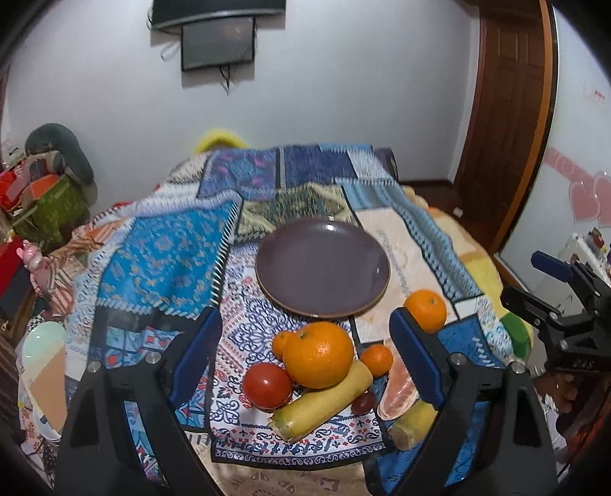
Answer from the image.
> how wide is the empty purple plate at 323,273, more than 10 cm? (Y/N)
Y
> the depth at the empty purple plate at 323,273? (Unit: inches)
Roughly 13.3 in.
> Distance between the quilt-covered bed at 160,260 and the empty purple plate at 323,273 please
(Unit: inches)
I get 9.8 in.
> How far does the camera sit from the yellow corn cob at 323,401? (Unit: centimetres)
It's about 17.8 cm away.
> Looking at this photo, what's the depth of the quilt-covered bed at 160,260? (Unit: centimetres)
The depth is 31.2 cm.
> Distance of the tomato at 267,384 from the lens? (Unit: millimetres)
I'd estimate 181 mm.
